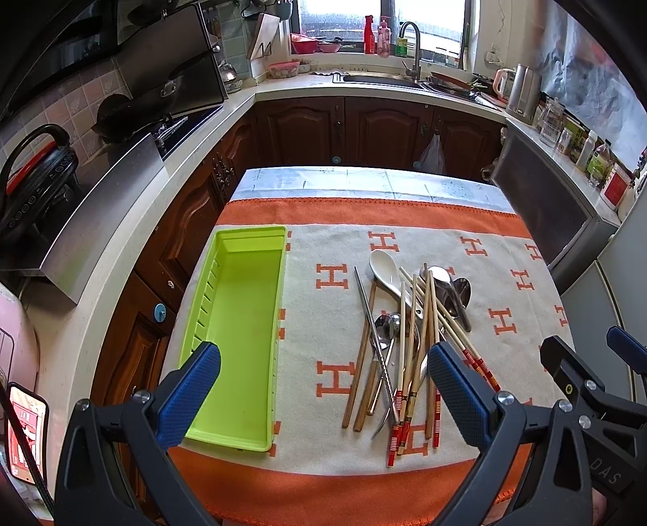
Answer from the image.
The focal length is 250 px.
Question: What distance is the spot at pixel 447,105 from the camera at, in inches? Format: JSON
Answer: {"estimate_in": 28.9}

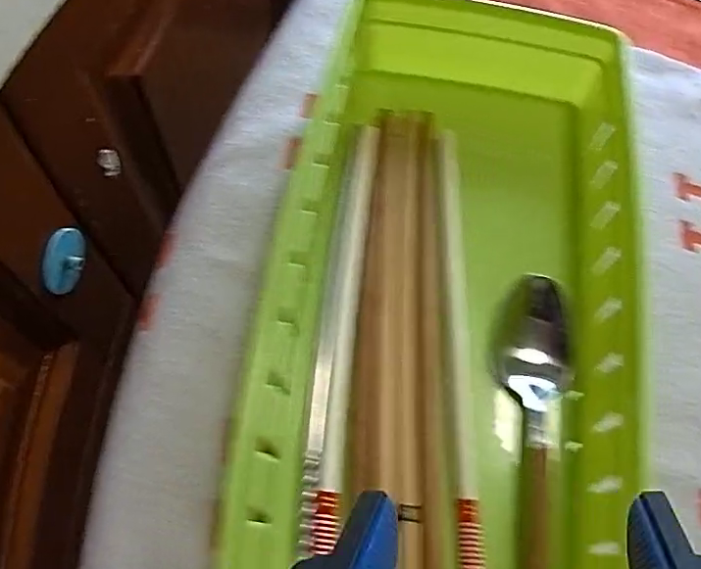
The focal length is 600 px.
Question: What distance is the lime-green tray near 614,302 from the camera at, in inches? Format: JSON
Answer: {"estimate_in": 7.5}

